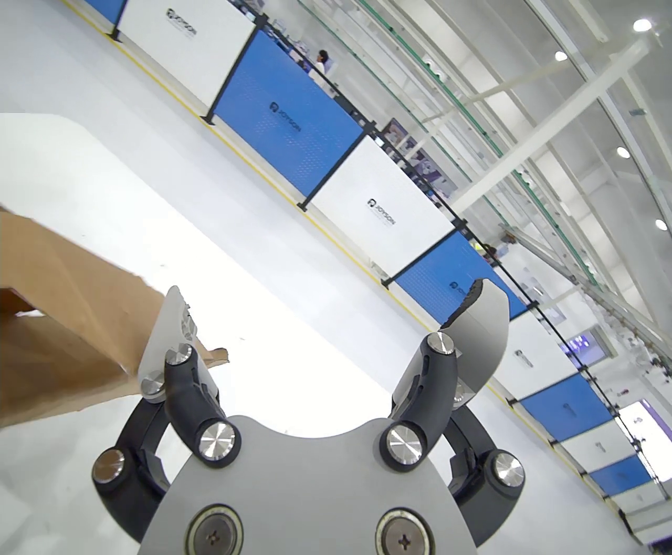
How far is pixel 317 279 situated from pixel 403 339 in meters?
1.115

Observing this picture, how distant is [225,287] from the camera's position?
1.546 feet

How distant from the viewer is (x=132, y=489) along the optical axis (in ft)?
0.212

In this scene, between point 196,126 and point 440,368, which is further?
point 196,126

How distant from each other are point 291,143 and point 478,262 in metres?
2.519

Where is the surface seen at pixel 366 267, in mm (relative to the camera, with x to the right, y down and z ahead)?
(547, -71, 2993)

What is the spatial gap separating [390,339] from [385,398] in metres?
1.814

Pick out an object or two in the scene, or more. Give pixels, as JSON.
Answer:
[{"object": "carton", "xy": [67, 295]}]

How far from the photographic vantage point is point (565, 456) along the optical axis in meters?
3.564

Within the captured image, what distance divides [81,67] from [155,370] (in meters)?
2.864

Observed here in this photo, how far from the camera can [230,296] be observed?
46.7cm

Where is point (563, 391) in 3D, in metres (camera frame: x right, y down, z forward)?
(3.398, 1.602, 3.231)

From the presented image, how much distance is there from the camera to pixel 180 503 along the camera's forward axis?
5.1 centimetres

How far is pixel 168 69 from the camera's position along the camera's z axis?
99.50 inches

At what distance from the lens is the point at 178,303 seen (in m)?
0.108

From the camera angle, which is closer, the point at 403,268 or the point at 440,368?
the point at 440,368

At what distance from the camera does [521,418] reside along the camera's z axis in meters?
3.329

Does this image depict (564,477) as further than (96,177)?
Yes
